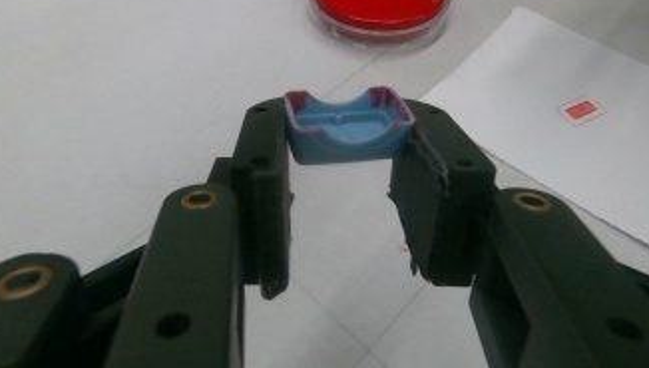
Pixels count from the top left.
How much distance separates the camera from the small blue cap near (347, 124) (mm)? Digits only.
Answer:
86
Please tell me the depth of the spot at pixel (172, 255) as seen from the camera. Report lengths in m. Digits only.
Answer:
0.062
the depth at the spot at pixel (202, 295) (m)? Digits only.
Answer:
0.056
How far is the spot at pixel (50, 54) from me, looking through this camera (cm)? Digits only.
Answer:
22.5
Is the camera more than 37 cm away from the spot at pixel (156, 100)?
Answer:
no
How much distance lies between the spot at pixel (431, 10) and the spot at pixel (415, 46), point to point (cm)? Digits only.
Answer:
2.0
